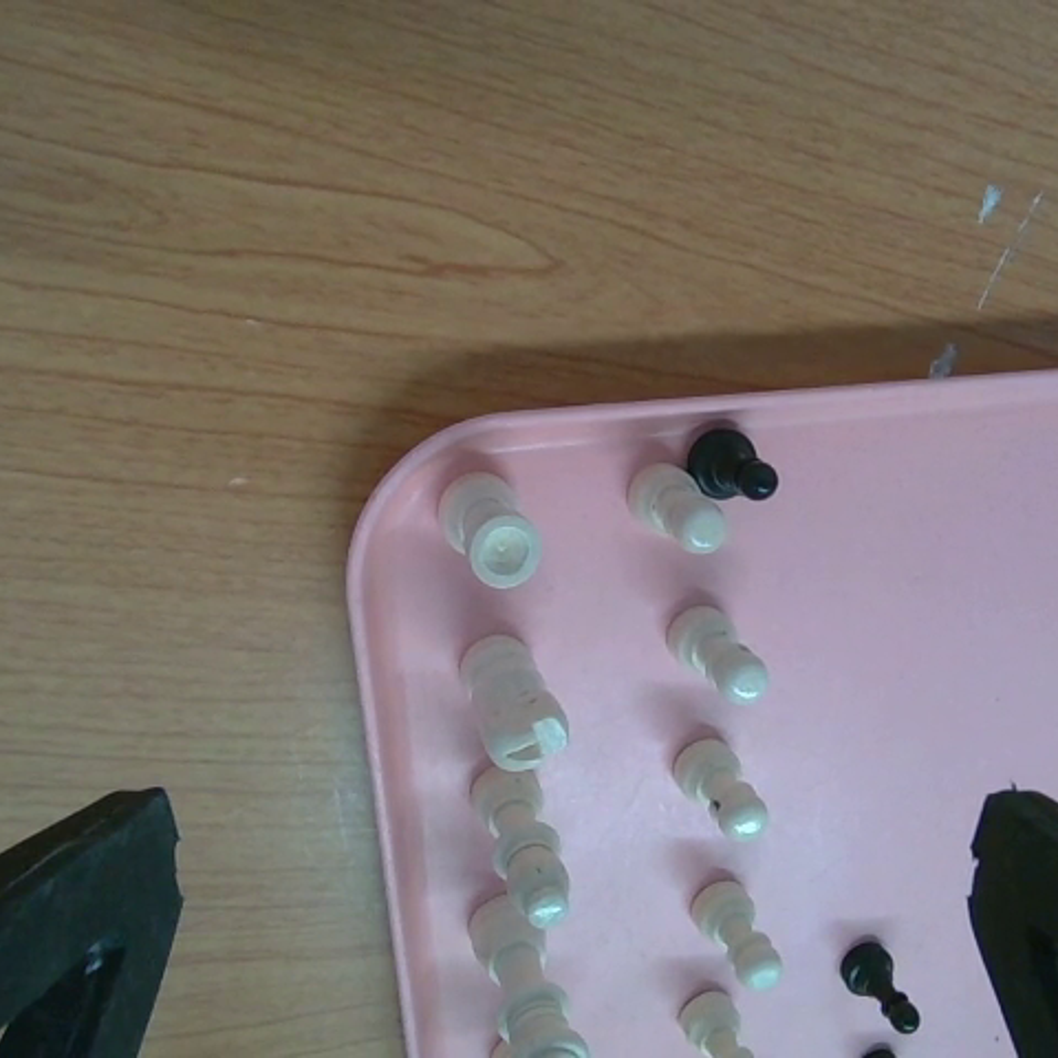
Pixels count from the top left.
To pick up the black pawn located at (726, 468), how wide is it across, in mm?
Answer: 18
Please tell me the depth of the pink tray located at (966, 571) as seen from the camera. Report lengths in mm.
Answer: 223
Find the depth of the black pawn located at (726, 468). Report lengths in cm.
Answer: 18.4
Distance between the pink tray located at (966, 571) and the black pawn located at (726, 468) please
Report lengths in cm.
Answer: 8.3
